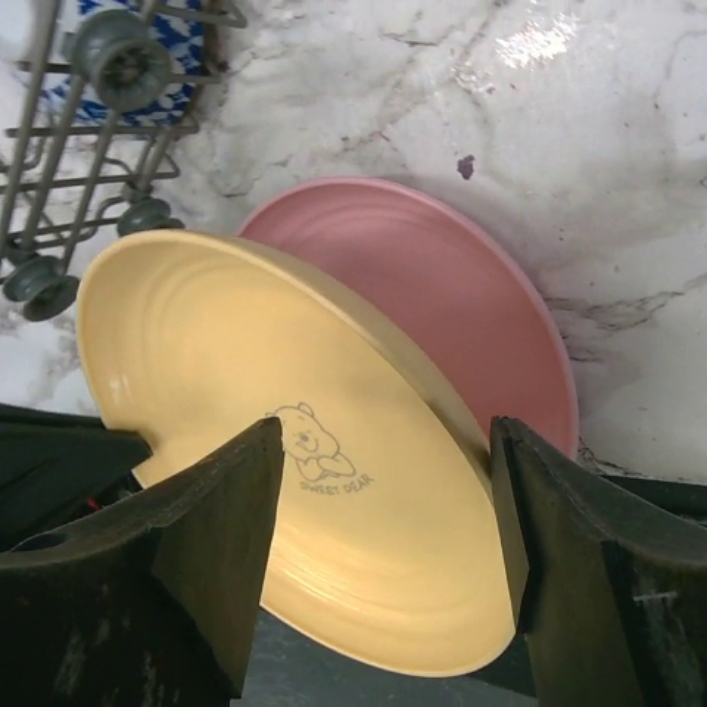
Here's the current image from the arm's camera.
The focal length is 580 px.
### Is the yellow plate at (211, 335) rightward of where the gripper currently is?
No

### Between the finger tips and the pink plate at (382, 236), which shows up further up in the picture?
The pink plate at (382, 236)

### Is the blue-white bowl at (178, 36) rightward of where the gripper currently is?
No

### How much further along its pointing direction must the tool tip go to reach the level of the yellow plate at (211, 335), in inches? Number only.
2.8

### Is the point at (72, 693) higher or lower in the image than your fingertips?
Lower

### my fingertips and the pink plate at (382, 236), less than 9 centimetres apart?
No

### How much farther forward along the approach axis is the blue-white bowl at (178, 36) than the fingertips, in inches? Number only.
7.6

